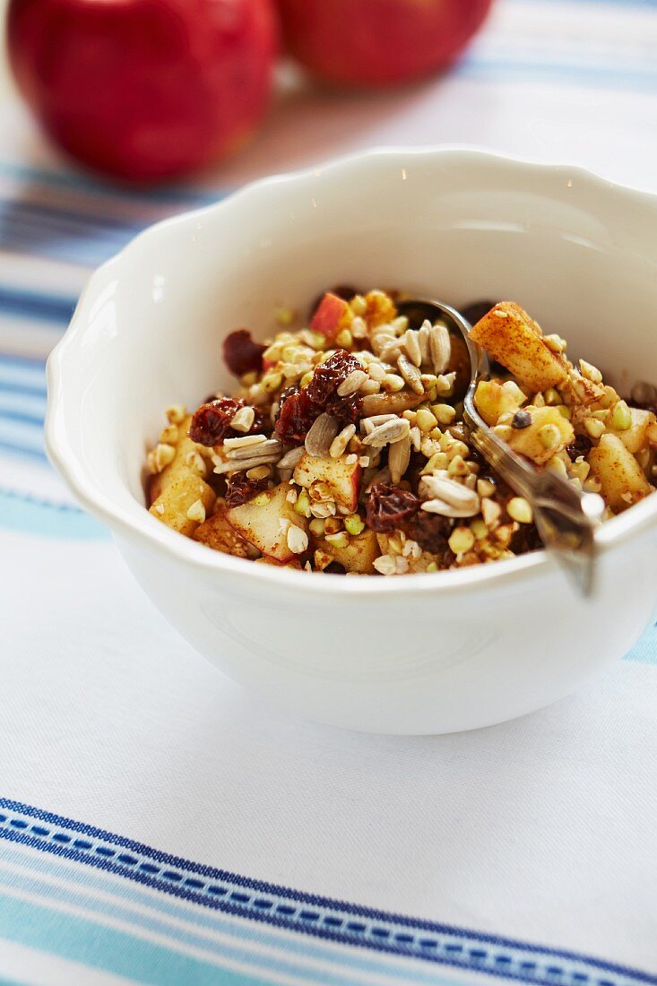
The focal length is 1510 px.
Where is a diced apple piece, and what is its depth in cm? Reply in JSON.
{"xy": [519, 346], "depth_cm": 30.8}
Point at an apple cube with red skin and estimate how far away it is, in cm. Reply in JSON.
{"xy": [267, 522], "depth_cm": 30.1}
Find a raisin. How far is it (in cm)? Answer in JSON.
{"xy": [219, 421], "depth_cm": 30.8}
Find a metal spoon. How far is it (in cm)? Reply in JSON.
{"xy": [540, 488], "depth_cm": 27.1}
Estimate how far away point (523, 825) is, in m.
0.28
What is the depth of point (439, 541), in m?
0.28
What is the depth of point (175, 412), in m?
0.33
